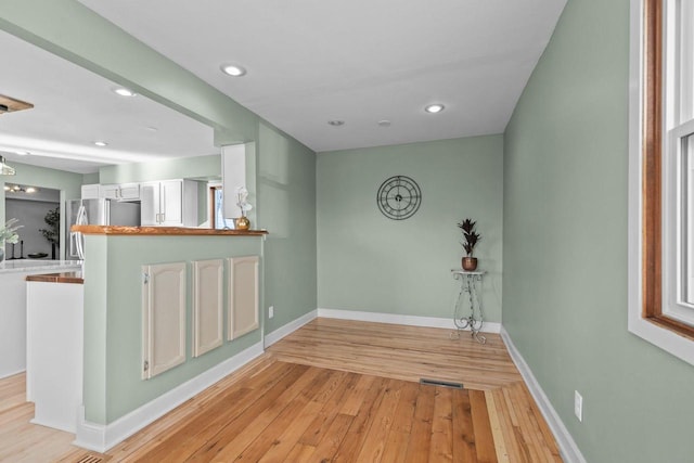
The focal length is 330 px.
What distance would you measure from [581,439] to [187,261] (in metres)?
2.49

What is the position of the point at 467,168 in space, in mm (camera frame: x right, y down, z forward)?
(1476, -768, 4047)

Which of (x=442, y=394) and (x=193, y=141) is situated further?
(x=193, y=141)

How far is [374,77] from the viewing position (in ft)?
8.45

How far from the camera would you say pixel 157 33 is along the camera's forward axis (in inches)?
78.2

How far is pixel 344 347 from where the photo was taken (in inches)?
134

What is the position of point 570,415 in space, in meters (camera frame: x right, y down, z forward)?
(1.14, 0.94, 1.69)

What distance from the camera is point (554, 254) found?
1977 millimetres

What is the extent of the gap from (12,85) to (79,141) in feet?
5.62

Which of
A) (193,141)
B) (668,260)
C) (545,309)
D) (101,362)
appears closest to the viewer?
(668,260)

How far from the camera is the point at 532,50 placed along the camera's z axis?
2191 mm

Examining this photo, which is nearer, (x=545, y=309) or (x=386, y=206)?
(x=545, y=309)

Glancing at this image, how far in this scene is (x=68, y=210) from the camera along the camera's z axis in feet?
19.1

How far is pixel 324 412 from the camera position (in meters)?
2.16

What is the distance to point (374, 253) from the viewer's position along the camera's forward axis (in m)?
4.46

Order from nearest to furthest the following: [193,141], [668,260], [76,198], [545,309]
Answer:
[668,260] < [545,309] < [193,141] < [76,198]

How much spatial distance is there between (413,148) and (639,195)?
334cm

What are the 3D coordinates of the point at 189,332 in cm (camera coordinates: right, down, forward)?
(-112, 72, 236)

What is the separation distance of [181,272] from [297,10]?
1.79 metres

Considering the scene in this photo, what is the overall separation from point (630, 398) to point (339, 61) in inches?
94.1

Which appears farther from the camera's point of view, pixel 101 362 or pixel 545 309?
pixel 545 309

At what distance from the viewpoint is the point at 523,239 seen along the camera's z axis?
9.14 feet

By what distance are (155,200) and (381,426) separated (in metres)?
4.70
